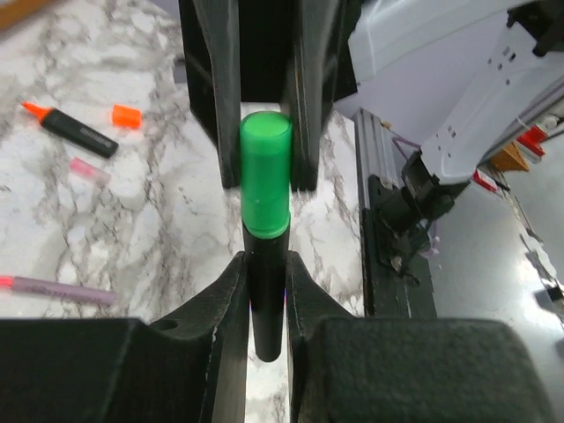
If the pink pen at pixel (81, 294) were pushed a little toward the left edge of the frame, would it get farther from the centre?
Answer:
Yes.
Lowering the maximum range of a depth filter until one of the green-ended pen at pixel (265, 129) or the orange cap at pixel (126, 116) is dropped, which goes first?
Answer:
The orange cap.
From the camera's view, which side of the pink pen at pixel (81, 294) should I push, left or right, to slide it toward the green-ended pen at pixel (265, 129)?
Answer:
Left.
If a robot cleared objects in order of distance from the camera, nearest first, would the green-ended pen at pixel (265, 129) be cleared before the pink pen at pixel (81, 294)?
Answer:
Yes.
Reading across the image the way English is read, which one comes later, the orange cap at pixel (126, 116) or the green-ended pen at pixel (265, 129)?
Answer:
The green-ended pen.
